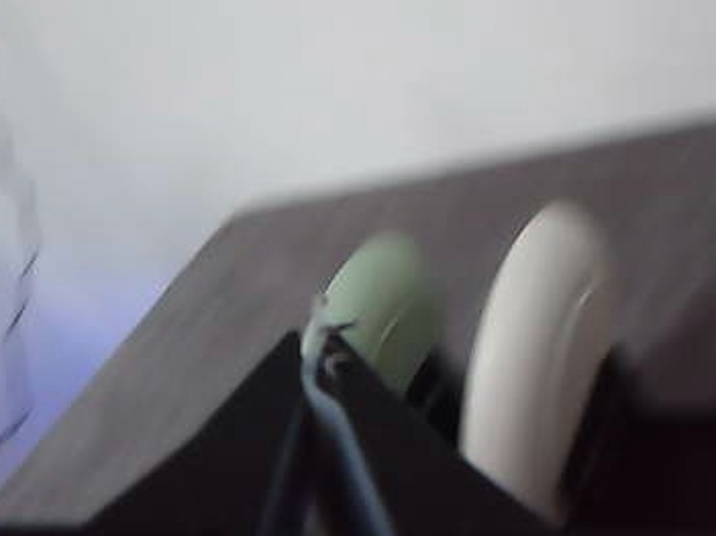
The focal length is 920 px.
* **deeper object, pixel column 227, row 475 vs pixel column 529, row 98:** Pixel column 529, row 98.
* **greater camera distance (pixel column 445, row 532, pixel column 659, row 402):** Pixel column 659, row 402.
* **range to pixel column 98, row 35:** 1093 mm.
